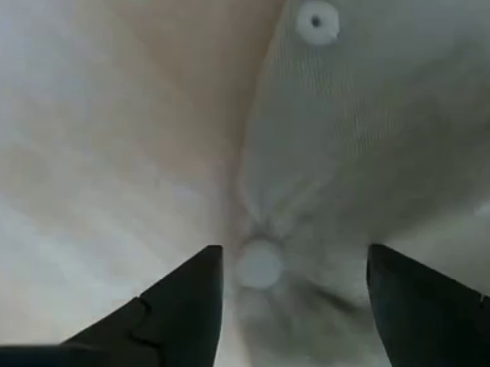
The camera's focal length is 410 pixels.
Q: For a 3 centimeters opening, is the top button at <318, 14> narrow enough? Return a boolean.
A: True
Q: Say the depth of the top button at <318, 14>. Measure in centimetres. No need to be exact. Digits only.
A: 12
